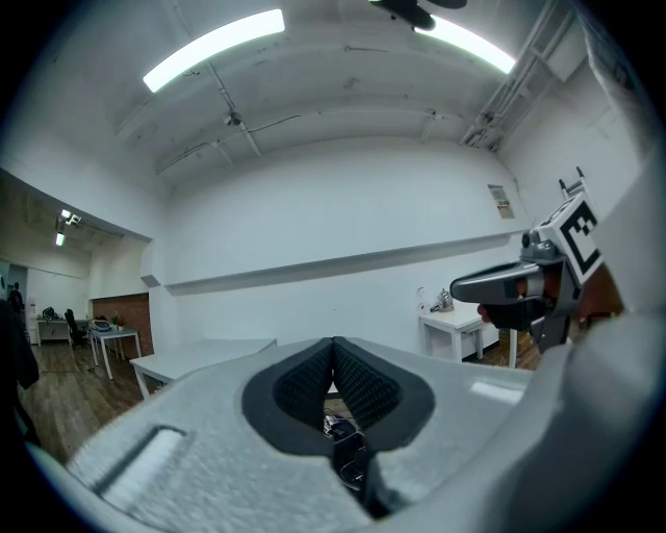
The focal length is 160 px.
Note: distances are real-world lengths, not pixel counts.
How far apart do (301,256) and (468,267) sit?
1.99 meters

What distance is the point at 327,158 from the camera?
68.29 inches

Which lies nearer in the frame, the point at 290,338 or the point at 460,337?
the point at 460,337

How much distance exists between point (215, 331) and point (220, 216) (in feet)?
4.70

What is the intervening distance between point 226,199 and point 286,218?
931mm

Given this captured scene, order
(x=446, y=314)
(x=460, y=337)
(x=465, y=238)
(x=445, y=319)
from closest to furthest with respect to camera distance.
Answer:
1. (x=460, y=337)
2. (x=445, y=319)
3. (x=446, y=314)
4. (x=465, y=238)

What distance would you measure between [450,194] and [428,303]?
4.519ft

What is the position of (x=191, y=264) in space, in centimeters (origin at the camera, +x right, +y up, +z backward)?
(-175.7, -2.1, -157.8)

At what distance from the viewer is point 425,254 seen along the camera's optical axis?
1633 millimetres

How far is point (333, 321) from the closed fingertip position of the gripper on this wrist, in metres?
1.54

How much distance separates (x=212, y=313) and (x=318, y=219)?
1.73 metres

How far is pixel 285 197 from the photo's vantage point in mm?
1659

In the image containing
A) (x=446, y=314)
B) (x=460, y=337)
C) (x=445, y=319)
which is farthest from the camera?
(x=446, y=314)

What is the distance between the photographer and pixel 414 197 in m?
1.61

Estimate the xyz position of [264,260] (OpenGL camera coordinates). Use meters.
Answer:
(-0.698, 0.026, -1.543)

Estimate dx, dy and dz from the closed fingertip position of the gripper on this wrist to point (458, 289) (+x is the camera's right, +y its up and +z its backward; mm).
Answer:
(140, 22, -45)

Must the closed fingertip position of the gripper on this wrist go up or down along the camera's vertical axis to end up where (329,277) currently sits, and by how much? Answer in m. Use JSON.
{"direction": "down", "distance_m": 0.096}

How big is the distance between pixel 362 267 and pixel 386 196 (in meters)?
0.83

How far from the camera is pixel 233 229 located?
5.325 feet

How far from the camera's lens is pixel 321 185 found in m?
1.67

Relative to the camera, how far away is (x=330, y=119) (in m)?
1.51

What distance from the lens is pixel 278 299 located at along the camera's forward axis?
1.62 meters

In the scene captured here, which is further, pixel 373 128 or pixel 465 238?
pixel 373 128

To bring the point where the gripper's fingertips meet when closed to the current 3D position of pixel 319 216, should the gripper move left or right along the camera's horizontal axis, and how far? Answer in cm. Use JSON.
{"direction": "left", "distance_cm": 14.0}

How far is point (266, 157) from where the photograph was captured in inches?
70.44

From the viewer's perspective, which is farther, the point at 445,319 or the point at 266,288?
the point at 266,288

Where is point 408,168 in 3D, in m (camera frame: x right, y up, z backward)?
(0.950, 1.194, -1.680)
